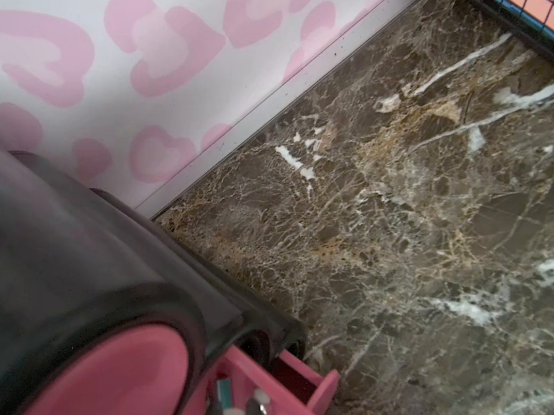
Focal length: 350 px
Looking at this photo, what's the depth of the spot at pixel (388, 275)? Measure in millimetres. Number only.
216

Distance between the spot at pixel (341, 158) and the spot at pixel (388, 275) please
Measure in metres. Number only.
0.082

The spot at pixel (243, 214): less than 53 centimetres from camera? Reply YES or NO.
YES

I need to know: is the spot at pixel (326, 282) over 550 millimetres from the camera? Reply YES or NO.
NO

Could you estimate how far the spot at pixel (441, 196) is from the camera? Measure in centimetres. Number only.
22.1

